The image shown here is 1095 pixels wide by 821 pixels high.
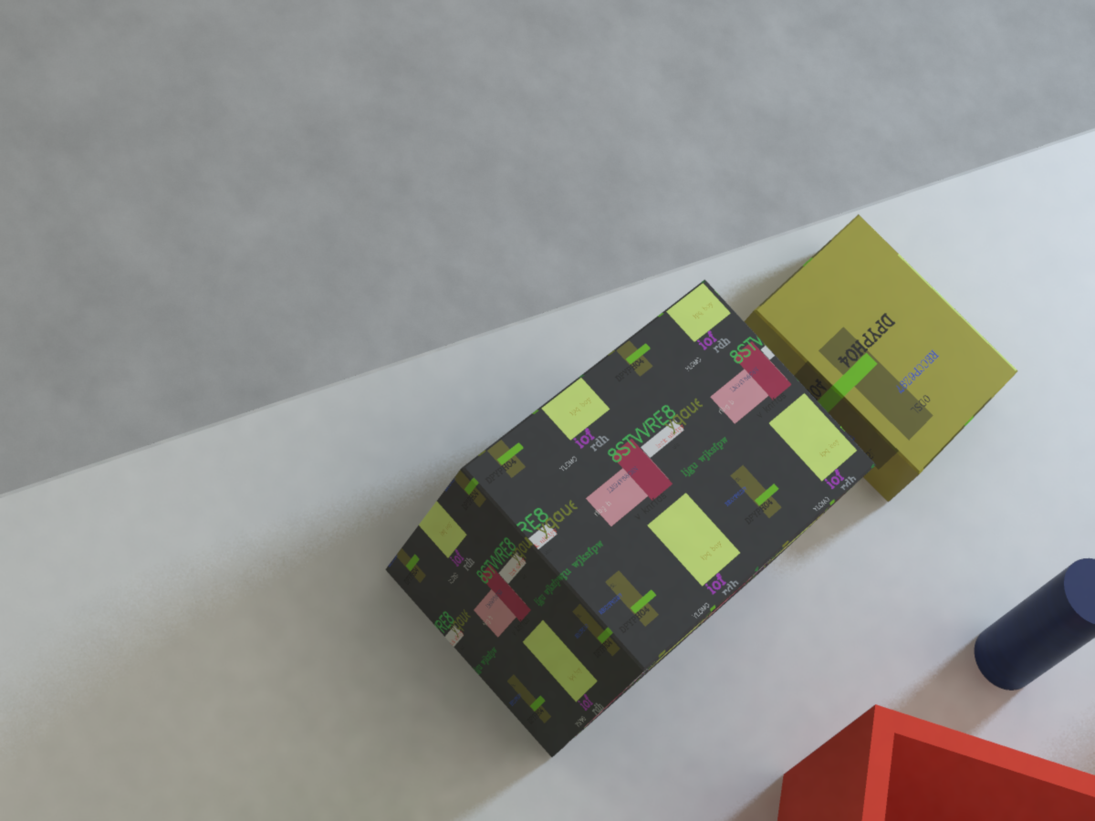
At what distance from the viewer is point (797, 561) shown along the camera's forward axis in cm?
97.5

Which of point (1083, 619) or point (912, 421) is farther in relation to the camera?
point (912, 421)

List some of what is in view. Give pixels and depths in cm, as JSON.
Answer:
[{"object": "cylinder", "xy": [1040, 629], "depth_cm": 94.3}]

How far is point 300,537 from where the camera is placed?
2.975 ft

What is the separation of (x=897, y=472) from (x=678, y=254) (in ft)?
3.284

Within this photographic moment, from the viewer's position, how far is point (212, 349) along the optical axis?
179.8 cm

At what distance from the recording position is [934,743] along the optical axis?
871mm

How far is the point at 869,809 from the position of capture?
0.850 metres

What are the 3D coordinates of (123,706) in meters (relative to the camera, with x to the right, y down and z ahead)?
(-0.142, 0.099, 0.856)

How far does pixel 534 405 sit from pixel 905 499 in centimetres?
15.6

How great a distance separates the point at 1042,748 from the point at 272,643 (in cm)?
30.2

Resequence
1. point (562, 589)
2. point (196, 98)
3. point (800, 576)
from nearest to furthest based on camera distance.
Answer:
1. point (562, 589)
2. point (800, 576)
3. point (196, 98)

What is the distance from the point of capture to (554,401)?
863mm

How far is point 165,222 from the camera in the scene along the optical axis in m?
1.831

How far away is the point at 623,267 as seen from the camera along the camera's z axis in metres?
1.953

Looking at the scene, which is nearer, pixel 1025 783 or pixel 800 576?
pixel 1025 783

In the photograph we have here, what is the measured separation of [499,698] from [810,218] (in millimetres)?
1183

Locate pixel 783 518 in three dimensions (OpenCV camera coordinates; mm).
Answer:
(81, 37, 874)
